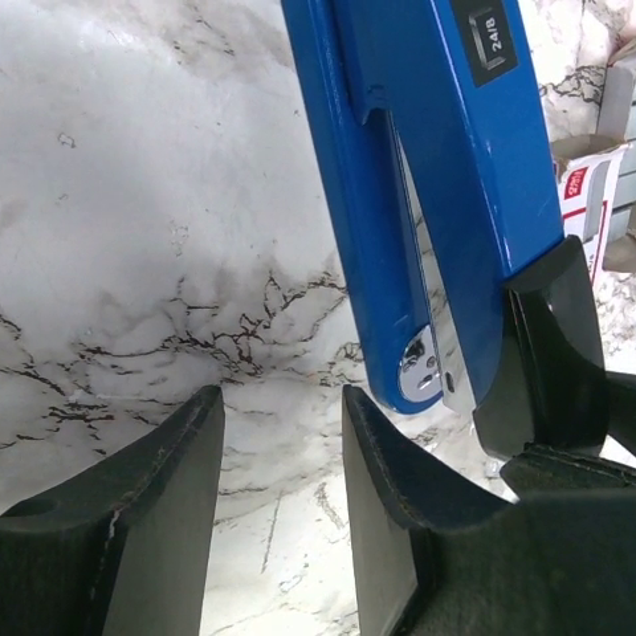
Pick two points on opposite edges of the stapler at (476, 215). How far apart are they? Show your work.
True size ≈ 5.1 cm
Edges: (338, 248), (558, 197)
Size in pixels = sqrt((558 - 338)^2 + (248 - 197)^2) = 226 px
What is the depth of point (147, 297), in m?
0.131
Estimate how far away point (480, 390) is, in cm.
13.8
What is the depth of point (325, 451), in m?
0.186
